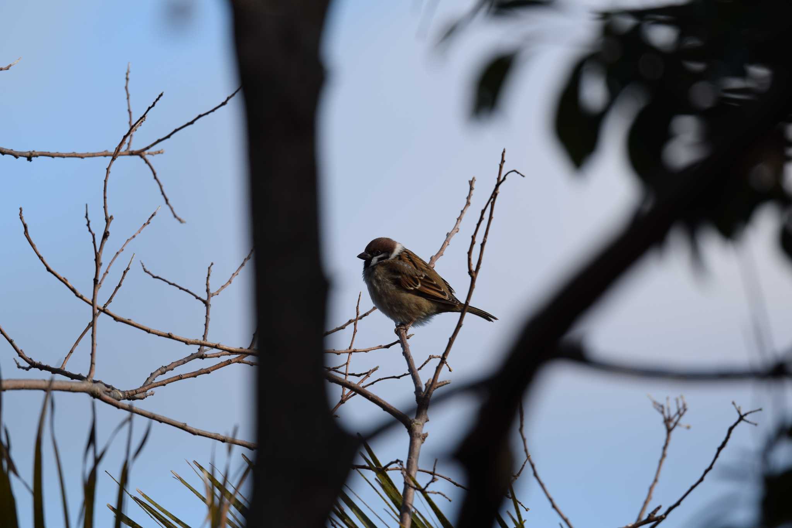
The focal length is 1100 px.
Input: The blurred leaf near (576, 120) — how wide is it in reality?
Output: 0.027 metres
